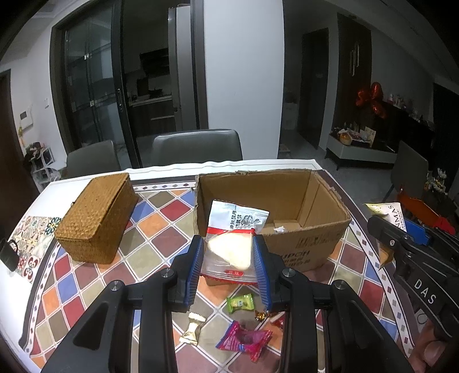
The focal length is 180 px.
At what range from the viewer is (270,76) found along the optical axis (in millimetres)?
1073

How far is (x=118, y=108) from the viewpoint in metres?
1.181

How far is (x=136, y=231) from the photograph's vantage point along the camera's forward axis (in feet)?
1.311

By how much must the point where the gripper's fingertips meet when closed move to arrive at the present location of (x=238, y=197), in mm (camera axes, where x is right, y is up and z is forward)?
(22, 31, 217)

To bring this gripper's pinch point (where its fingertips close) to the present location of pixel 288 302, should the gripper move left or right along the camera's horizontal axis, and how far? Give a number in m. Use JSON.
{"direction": "right", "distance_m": 0.026}

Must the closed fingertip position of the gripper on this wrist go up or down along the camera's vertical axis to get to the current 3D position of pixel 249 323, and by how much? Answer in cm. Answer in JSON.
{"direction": "down", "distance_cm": 17.8}

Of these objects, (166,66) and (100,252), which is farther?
(166,66)

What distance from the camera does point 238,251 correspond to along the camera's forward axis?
11.4cm

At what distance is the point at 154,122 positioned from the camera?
298.5 cm

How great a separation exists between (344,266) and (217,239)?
1.128 feet

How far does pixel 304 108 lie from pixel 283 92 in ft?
6.995

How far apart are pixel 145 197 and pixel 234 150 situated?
0.384 meters

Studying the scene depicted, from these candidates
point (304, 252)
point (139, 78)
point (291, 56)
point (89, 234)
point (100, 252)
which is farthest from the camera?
point (139, 78)

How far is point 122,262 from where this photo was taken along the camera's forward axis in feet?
1.063

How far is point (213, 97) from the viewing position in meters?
1.164

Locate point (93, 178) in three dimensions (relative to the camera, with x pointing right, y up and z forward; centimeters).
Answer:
(-42.4, 5.3, 44.2)

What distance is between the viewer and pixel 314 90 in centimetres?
235.5

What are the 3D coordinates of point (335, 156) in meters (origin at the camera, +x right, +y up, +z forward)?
(1.543, 0.548, 2.121)

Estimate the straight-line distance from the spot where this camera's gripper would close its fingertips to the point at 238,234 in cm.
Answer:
1.4

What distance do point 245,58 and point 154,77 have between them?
2718 mm

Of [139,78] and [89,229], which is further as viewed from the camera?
[139,78]

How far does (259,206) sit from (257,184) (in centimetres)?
5.7

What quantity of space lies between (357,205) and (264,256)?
1973 mm

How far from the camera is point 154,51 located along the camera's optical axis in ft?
7.333

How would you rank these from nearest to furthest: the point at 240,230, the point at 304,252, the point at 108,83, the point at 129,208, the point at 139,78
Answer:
the point at 240,230, the point at 304,252, the point at 129,208, the point at 108,83, the point at 139,78

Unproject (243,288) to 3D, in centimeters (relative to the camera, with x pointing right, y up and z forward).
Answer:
(3.0, -17.0, 29.1)

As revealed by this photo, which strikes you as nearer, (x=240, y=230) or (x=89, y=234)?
(x=240, y=230)
